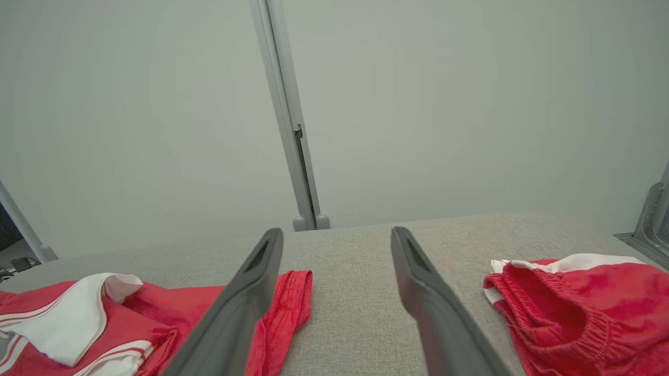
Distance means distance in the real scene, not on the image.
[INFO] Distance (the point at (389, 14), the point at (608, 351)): 68cm
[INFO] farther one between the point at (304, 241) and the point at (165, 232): The point at (165, 232)
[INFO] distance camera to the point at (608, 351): 16cm
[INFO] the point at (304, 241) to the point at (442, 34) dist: 56cm
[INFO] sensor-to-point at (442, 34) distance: 63cm
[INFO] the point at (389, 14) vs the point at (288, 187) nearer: The point at (389, 14)
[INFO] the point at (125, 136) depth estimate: 75cm
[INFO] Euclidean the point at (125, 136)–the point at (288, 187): 48cm
